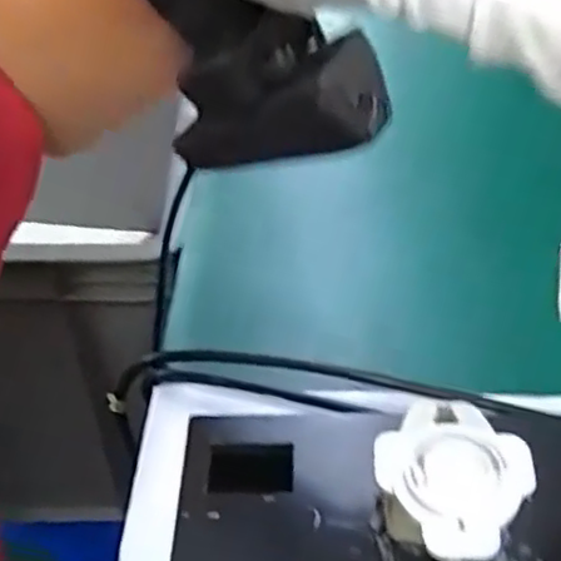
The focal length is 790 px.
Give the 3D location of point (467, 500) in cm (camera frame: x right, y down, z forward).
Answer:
(5.5, 6.5, 22.1)

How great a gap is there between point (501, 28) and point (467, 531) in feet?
0.430

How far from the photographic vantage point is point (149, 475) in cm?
38.2

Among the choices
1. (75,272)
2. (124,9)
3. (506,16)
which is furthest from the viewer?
(75,272)

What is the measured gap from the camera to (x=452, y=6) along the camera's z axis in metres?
0.173

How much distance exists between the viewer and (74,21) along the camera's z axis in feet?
0.943

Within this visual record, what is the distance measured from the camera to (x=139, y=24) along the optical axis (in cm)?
27.6

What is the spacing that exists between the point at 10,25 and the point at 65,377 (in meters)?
0.358

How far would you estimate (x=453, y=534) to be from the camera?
214 millimetres

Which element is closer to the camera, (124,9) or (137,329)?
(124,9)

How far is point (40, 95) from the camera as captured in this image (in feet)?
1.039

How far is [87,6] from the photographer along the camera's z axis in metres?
0.281

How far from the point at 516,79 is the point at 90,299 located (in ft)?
0.931

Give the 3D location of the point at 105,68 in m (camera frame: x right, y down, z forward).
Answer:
(-0.059, -0.072, 0.295)

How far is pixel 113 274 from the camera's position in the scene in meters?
0.485

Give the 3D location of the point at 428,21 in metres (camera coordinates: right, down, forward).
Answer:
(0.033, -0.055, 0.181)

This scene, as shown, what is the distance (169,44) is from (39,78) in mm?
61

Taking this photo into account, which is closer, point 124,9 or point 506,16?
point 506,16

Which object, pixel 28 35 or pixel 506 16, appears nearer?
pixel 506 16

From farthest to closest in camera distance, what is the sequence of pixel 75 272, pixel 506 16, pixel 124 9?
pixel 75 272
pixel 124 9
pixel 506 16

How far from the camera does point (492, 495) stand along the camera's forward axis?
0.725 ft

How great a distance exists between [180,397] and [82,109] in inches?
5.45

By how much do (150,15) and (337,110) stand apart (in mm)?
81
